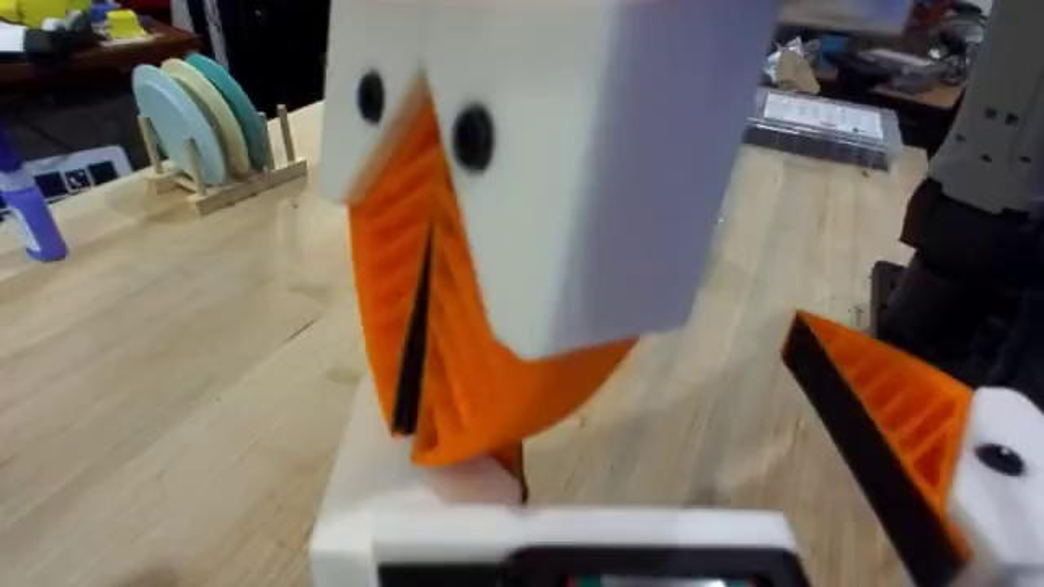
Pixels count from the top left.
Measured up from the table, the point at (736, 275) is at 0 mm.
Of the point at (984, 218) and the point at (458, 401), the point at (984, 218) is lower.
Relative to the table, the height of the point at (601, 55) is 270 mm.
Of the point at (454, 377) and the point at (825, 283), the point at (825, 283) is lower.
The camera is 287 mm above the table.
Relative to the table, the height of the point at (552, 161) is 258 mm.
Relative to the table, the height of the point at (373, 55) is 257 mm.
